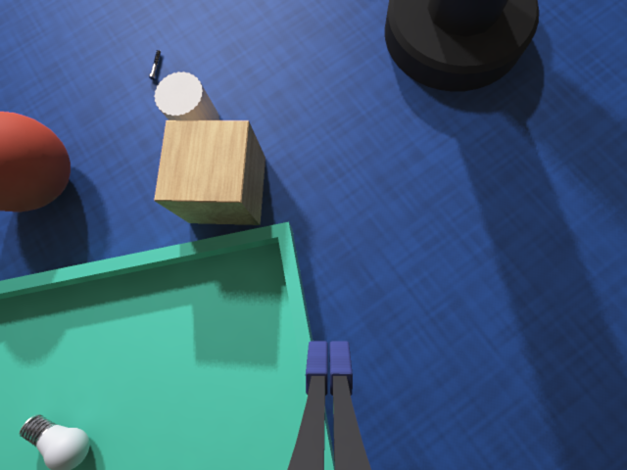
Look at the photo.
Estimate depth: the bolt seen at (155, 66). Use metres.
Approx. 0.244 m
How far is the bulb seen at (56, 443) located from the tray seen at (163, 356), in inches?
Approx. 2.3 in
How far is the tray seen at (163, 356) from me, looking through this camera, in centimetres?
Approx. 20.1 cm
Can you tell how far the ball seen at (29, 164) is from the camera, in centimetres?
Approx. 19.1 cm
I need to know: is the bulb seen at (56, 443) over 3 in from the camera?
Yep
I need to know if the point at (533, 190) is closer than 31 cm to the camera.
Yep
